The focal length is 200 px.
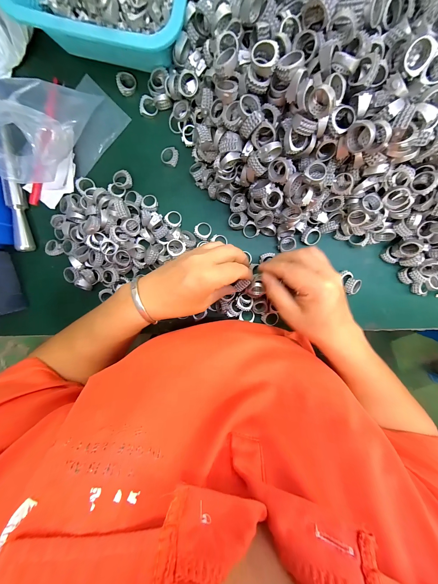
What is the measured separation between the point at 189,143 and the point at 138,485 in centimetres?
34.7

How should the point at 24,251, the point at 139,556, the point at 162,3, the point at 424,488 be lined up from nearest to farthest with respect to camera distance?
the point at 139,556 → the point at 424,488 → the point at 162,3 → the point at 24,251

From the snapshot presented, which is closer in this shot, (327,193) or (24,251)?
(327,193)

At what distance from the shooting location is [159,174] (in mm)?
291

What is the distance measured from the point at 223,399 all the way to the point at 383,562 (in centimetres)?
11.8

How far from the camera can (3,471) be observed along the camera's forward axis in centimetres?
11.3

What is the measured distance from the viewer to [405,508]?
13.0 cm

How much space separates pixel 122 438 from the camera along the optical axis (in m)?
0.127

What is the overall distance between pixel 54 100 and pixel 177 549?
1.470ft

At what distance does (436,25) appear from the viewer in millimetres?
179

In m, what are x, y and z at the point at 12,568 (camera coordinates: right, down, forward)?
(-0.082, 0.109, 0.081)

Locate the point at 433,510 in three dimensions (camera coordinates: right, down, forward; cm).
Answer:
(14.6, 14.9, 13.8)

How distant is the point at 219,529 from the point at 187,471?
34mm

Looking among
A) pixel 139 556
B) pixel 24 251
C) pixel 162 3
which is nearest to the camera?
pixel 139 556

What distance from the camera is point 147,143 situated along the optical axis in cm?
28.5

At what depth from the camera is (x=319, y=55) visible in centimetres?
17.8

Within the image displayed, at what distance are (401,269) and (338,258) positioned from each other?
9.0 cm

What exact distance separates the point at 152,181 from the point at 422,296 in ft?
1.410

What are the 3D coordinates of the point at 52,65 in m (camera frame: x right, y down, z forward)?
(-0.221, -0.300, 0.270)

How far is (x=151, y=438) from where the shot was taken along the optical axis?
0.132m

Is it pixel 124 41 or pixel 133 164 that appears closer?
pixel 124 41

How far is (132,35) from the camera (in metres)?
0.207

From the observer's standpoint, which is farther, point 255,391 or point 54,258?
point 54,258
